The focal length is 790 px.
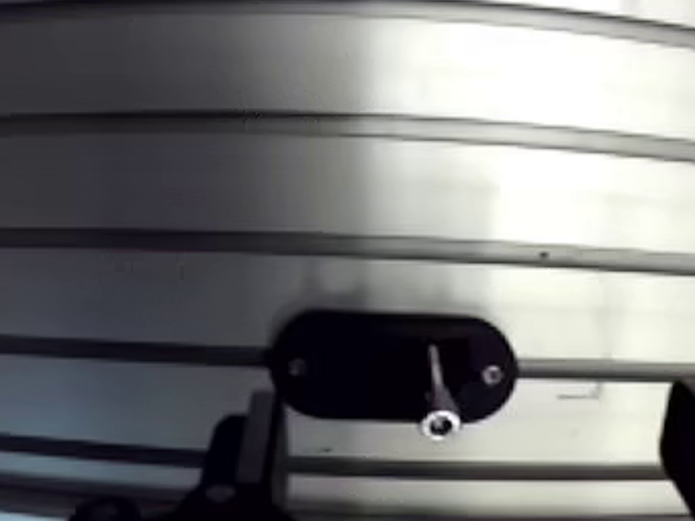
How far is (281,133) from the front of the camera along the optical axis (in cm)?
31.7

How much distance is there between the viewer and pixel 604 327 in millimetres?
330

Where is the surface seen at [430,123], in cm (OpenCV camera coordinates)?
(3.4, -5.7, 32.0)

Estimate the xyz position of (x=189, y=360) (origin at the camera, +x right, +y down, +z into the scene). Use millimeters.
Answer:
(-70, 44, 338)

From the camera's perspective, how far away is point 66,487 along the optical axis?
0.349 metres

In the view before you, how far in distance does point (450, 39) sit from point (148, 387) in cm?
19.7

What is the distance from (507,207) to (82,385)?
20.2cm

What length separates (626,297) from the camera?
32.7cm

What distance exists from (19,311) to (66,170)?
68 mm

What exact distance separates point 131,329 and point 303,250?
8.3 cm

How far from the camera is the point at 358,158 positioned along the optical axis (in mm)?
318

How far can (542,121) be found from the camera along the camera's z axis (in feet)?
1.028

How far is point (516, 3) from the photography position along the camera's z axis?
30.4 centimetres

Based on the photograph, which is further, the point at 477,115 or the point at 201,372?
the point at 201,372

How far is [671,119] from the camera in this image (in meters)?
0.312

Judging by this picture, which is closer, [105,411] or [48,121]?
[48,121]
